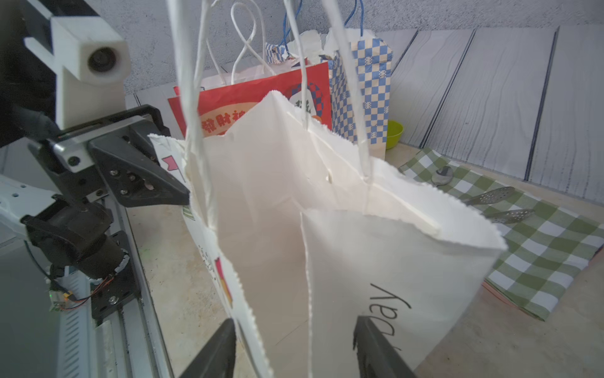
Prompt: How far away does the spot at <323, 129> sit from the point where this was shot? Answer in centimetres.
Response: 15

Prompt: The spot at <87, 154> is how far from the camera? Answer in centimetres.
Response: 17

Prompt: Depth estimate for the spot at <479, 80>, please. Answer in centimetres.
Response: 44

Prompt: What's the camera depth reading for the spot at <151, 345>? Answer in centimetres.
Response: 31

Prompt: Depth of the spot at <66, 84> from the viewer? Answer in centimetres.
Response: 15

